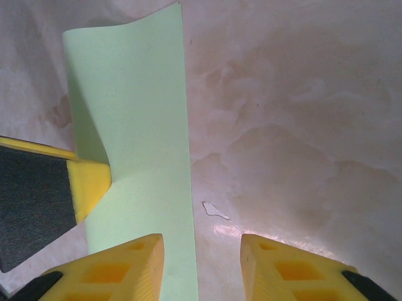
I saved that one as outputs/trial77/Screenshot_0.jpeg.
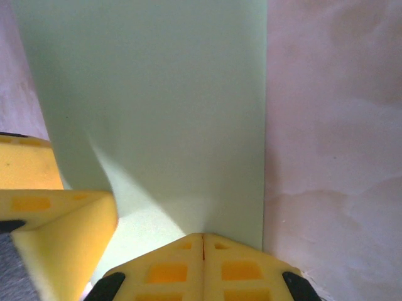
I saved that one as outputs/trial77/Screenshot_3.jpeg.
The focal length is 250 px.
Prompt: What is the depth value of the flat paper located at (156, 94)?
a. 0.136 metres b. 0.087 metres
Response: b

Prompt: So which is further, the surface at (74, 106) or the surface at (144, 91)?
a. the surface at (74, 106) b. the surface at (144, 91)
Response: a

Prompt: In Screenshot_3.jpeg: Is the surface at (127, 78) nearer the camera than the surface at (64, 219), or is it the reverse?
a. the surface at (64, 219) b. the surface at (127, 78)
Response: a

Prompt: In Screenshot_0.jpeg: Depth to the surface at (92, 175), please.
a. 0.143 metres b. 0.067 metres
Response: a

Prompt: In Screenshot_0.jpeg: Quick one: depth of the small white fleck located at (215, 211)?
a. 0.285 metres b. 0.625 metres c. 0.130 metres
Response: c

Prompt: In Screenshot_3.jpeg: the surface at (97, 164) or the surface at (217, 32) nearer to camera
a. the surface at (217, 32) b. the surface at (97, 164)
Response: a

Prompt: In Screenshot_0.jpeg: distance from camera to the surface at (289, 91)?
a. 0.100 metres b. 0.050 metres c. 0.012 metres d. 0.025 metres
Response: a

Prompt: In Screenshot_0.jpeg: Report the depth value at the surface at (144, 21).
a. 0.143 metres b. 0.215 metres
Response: a

